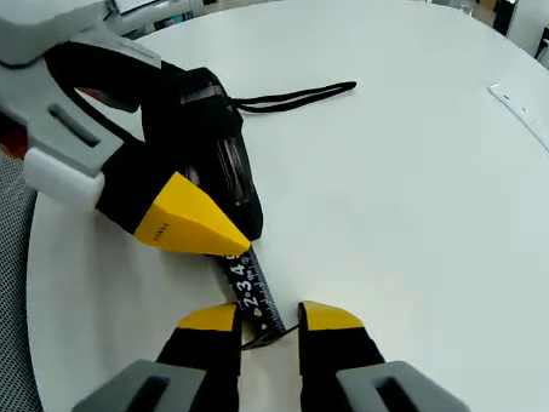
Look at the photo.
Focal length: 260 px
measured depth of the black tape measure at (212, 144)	4.0 inches
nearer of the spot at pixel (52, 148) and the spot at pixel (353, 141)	The spot at pixel (52, 148)
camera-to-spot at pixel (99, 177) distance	2.9 inches
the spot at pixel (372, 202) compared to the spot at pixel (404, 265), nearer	The spot at pixel (404, 265)
